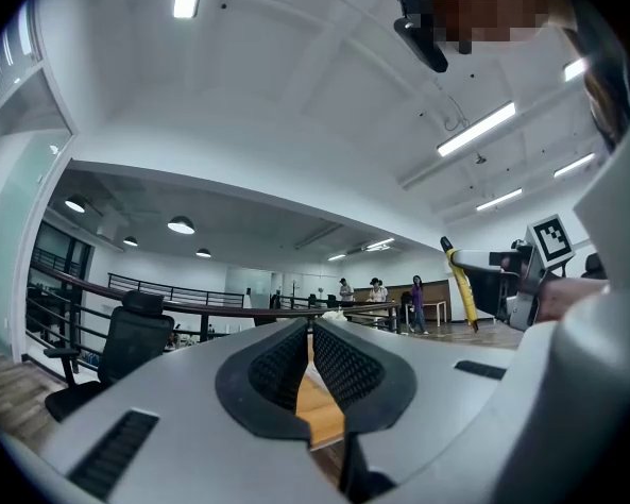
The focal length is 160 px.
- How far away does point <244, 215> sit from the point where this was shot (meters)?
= 4.777
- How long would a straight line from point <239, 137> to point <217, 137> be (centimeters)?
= 26.9
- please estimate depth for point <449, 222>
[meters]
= 4.637
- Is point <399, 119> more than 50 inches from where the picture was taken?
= yes
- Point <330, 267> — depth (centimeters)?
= 756.3
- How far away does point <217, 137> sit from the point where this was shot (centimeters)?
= 141.4
